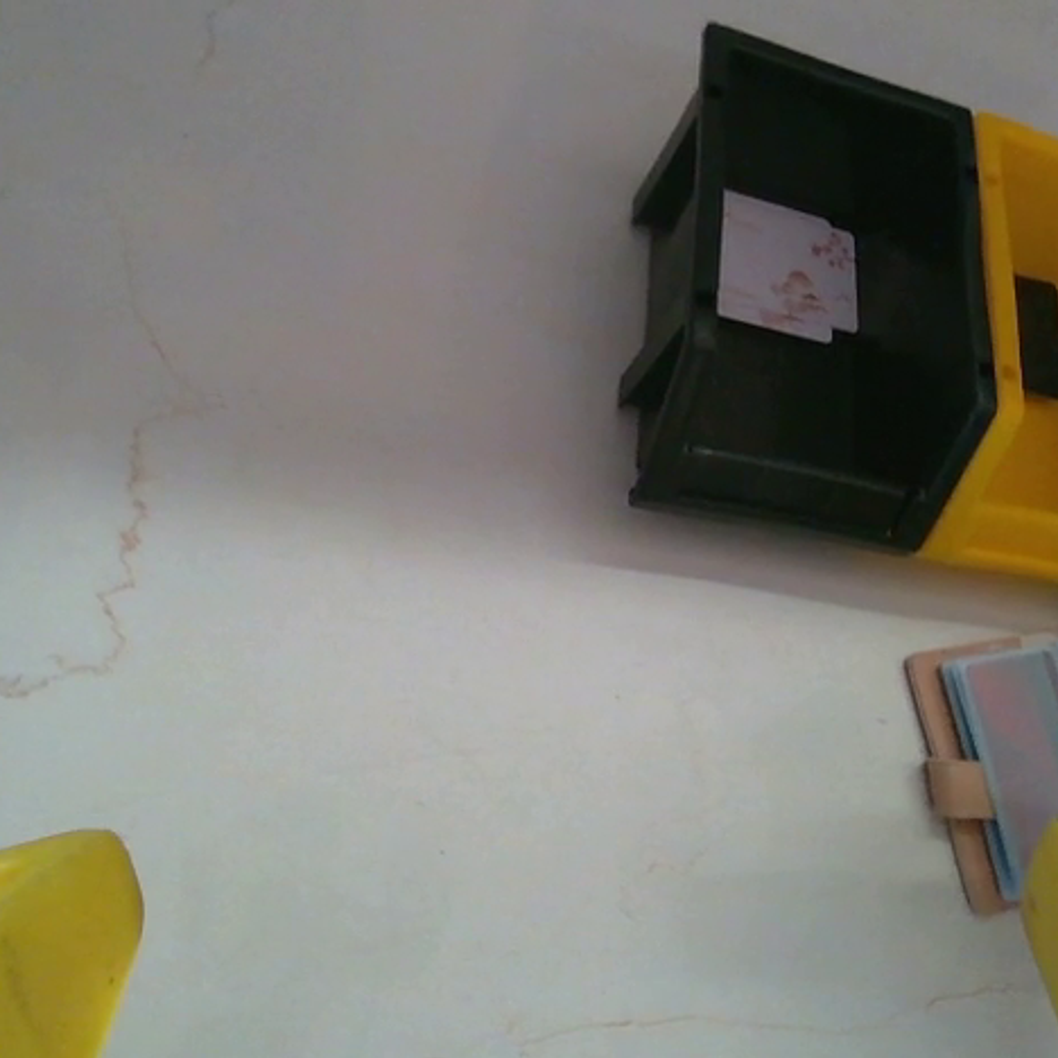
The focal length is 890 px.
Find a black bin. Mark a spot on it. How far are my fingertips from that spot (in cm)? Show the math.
Where the fingertips would meet: at (578, 872), depth ≈ 9.4 cm
Black bin: at (846, 439), depth ≈ 38.6 cm
Ahead = object depth - fingertip depth = 38.6 - 9.4 = 29.2 cm
Right of the fingertips ≈ 12.1 cm
Down from the fingertips ≈ -7.9 cm
Straight-line distance = sqrt(ahead^2 + right^2 + down^2) = sqrt(29.2^2 + 12.1^2 + (-7.9)^2) = 32.6 cm
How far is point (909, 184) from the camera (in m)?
0.377
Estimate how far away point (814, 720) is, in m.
0.347
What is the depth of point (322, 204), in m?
0.353
